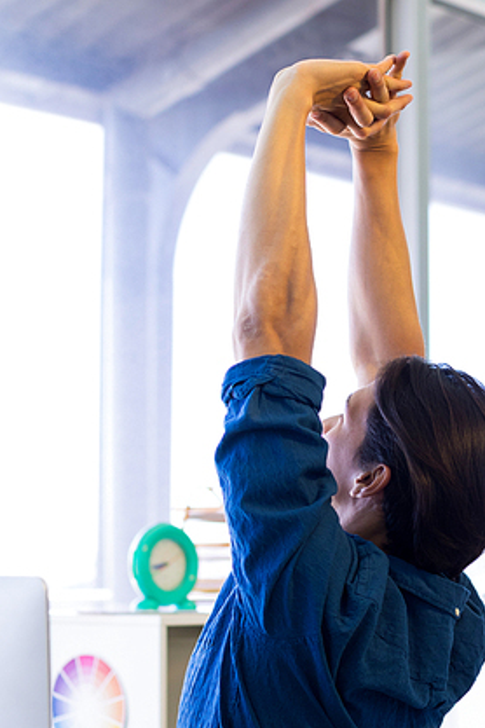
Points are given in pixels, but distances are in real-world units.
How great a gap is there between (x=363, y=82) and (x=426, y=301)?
91.7 inches

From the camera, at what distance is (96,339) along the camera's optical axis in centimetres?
313

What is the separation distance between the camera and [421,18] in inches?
151

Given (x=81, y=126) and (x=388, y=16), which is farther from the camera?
(x=388, y=16)

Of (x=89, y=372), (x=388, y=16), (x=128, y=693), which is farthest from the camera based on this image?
(x=388, y=16)

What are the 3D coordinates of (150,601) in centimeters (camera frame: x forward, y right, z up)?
(270, -19, -48)

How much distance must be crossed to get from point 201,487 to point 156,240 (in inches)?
24.6

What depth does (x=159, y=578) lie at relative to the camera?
273cm

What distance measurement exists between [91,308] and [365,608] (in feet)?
6.95

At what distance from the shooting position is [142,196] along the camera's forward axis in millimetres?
3238

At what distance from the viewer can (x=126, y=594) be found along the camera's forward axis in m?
3.13

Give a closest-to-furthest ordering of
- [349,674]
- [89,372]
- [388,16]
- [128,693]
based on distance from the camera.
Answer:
[349,674] → [128,693] → [89,372] → [388,16]

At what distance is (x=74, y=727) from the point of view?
8.71ft

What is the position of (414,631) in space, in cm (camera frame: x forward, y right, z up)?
(118, 15, -24)

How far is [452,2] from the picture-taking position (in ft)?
13.2

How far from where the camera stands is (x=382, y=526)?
1.21 m

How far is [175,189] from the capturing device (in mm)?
3311

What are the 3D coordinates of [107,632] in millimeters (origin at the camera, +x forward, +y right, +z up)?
(2599, -265, -527)

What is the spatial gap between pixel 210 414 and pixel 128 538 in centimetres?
38

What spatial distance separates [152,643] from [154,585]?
0.20 metres

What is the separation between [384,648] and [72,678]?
165cm

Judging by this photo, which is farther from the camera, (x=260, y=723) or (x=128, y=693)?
(x=128, y=693)
